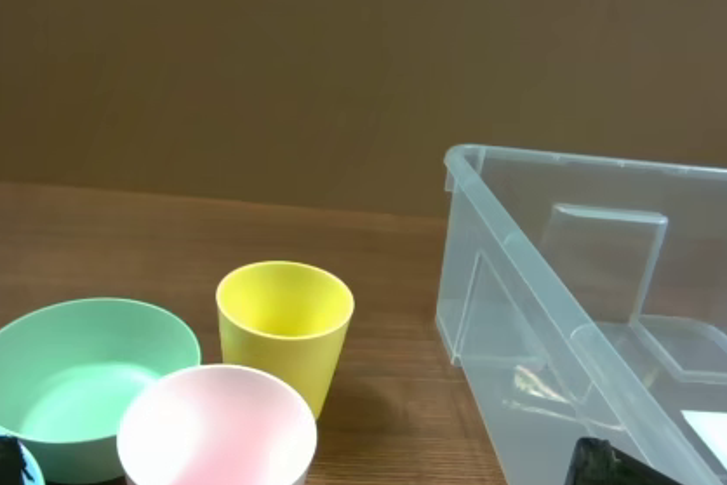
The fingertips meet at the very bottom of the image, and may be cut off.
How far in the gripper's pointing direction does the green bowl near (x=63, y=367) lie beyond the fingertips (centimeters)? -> 21.5 centimeters
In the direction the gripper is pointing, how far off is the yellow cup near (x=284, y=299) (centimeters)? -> 23.5 centimeters
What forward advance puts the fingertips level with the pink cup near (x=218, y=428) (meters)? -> 0.133 meters
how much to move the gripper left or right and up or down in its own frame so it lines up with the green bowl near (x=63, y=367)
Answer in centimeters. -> 14.7 centimeters to the left, 13.9 centimeters down
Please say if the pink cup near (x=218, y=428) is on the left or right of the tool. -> left
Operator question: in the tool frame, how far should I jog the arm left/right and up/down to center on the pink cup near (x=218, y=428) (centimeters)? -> 3.7 centimeters to the left, 11.2 centimeters down
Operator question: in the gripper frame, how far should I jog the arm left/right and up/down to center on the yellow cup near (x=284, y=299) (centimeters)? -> 0.9 centimeters to the left, 10.1 centimeters down
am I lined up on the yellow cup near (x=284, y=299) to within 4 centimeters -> nope
